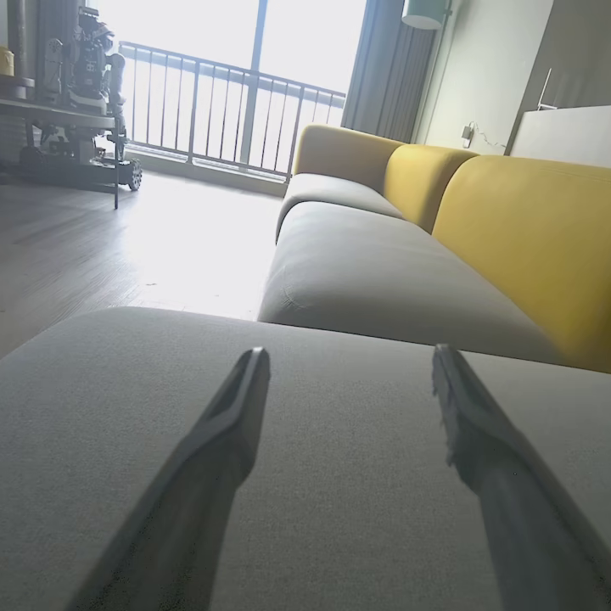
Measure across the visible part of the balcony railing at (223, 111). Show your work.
True size ≈ 76.7 cm
Edge pixels: (212, 161), (234, 66)
Apparent size = √((234 - 212)² + (161 - 66)²) = 98 px
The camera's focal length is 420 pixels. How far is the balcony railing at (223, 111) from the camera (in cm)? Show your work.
Depth = focal length × true size / apparent size = 420 × 76.7 / 98 = 328.7 cm
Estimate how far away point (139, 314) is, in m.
0.500
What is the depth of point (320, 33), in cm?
325.5
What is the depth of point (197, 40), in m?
3.178
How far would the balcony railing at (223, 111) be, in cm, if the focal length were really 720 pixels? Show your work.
Depth = focal length × true size / apparent size = 720 × 76.7 / 98 = 563.5 cm
